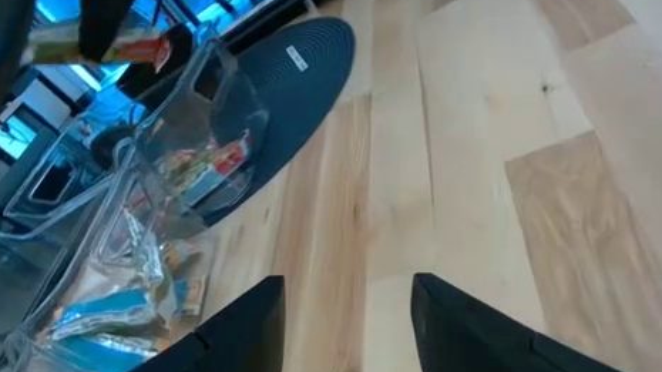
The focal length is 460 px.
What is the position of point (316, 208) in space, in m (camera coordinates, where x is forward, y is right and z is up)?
(0.339, -0.011, -0.017)

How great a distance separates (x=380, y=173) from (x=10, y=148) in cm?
401.7

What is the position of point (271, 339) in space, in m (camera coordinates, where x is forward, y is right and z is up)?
(0.082, -0.011, -0.028)

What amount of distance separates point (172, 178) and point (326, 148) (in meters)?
0.136

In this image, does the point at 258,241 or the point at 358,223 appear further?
the point at 258,241

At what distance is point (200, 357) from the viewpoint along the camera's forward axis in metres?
0.064

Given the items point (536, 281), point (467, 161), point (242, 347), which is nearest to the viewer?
point (242, 347)

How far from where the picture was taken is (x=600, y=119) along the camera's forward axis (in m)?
0.251

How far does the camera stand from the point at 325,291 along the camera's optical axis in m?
0.277

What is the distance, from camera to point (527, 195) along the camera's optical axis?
24.3 cm

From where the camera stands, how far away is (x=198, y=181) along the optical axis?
0.427 metres

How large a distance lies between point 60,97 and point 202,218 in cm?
461.0

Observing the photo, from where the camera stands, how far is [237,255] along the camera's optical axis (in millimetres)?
355

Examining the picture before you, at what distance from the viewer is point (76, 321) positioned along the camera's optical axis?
0.336m

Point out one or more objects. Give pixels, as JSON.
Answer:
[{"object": "held bar", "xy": [141, 50]}]

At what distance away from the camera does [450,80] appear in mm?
352

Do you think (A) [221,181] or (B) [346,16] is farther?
(B) [346,16]

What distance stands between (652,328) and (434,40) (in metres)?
0.295
